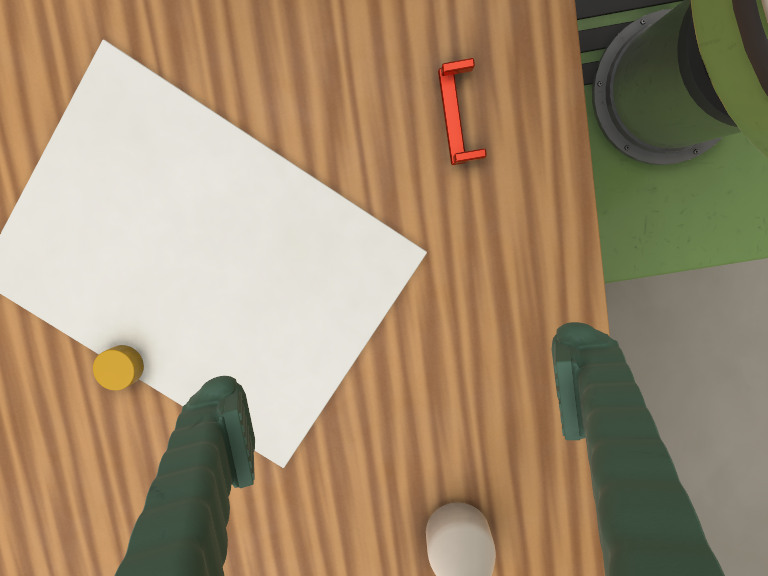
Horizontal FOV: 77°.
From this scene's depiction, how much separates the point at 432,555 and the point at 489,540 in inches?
2.15

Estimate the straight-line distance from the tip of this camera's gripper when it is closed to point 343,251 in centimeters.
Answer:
24.4

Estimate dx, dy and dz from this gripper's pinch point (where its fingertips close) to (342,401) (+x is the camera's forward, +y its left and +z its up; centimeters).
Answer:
(24.8, 4.9, -6.4)

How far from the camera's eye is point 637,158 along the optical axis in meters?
0.652

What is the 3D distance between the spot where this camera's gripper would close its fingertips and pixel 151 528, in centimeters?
12.8

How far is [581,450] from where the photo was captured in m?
0.477

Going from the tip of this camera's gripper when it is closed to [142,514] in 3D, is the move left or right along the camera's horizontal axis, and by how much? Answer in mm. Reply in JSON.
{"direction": "left", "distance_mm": 71}

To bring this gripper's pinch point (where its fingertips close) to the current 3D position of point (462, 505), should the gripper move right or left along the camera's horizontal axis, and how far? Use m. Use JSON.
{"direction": "right", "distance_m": 0.070}

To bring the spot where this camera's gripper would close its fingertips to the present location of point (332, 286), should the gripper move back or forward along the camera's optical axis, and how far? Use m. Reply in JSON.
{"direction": "forward", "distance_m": 0.229}

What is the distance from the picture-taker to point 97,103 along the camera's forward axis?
44.0 cm

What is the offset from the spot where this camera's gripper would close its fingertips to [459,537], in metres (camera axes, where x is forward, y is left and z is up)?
(0.209, -0.061, -0.178)

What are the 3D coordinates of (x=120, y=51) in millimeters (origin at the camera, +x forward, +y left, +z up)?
(434, 237, 213)

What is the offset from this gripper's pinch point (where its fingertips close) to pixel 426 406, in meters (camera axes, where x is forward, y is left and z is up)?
(0.246, -0.034, -0.068)

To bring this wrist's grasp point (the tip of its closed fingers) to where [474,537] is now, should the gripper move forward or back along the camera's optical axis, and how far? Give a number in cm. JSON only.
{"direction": "forward", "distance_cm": 21.0}

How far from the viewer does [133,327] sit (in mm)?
468

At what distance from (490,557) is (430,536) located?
0.190 feet

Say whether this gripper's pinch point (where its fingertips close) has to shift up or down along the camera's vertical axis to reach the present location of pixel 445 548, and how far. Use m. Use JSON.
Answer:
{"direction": "down", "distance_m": 0.186}

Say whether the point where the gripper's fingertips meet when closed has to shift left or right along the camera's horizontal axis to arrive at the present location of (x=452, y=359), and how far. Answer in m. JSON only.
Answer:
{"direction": "right", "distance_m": 0.059}

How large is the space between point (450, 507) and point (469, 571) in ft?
0.235

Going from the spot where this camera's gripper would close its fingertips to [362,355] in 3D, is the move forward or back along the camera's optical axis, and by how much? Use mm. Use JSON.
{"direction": "forward", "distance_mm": 241}
